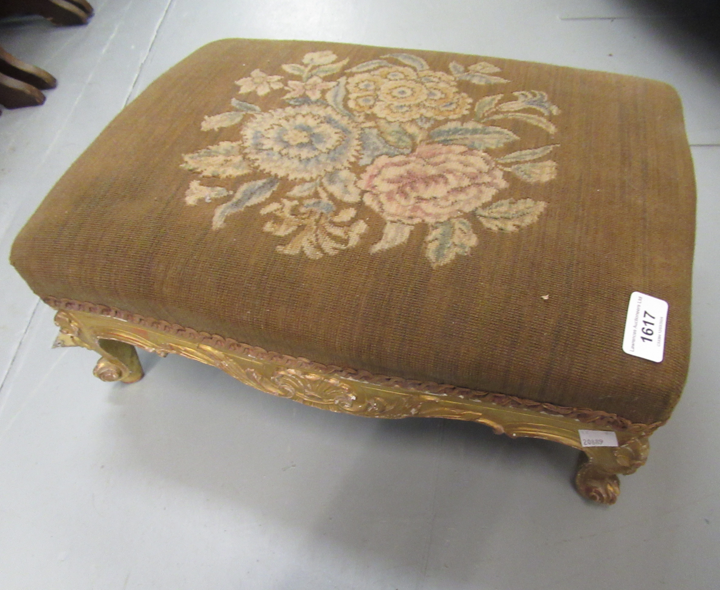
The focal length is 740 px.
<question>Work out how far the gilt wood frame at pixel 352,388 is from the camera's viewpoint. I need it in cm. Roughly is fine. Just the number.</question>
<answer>39</answer>
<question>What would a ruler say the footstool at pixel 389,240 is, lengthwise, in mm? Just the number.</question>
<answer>341</answer>
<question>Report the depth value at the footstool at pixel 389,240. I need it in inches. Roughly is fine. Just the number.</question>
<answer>15</answer>
